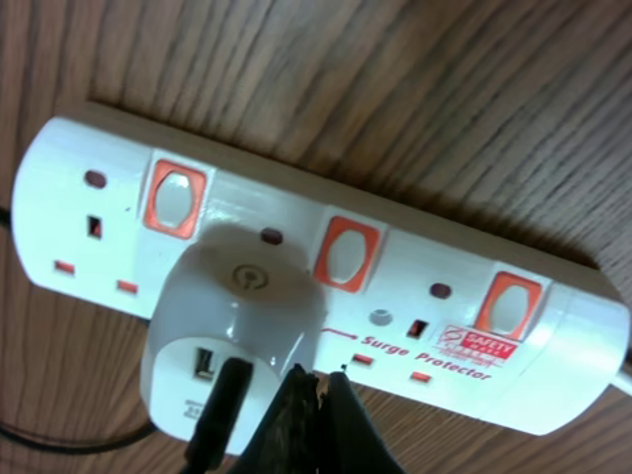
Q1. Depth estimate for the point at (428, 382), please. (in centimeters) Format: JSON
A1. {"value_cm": 15.5}

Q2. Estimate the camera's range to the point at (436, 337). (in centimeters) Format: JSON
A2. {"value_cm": 14.2}

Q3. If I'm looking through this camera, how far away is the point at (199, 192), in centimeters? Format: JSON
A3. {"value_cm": 12.7}

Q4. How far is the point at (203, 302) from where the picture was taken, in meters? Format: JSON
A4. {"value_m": 0.107}

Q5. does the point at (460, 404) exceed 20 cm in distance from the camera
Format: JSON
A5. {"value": false}

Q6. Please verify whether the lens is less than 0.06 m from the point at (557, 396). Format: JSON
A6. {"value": false}

